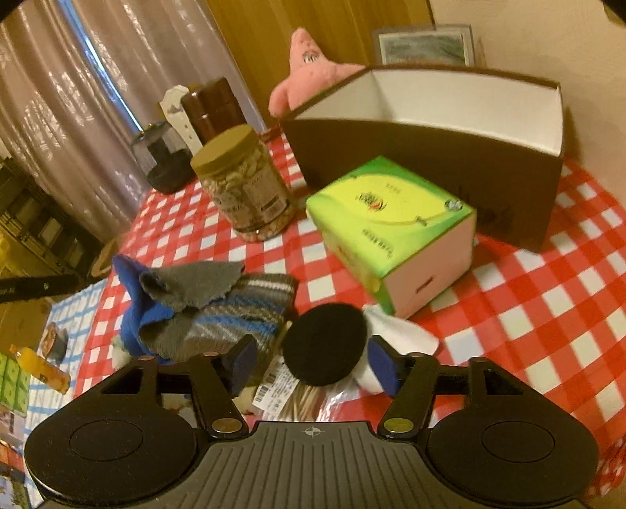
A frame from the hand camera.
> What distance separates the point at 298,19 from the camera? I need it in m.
0.486 meters
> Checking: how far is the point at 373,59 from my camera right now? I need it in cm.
57.3 centimeters
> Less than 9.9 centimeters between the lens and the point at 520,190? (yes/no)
no
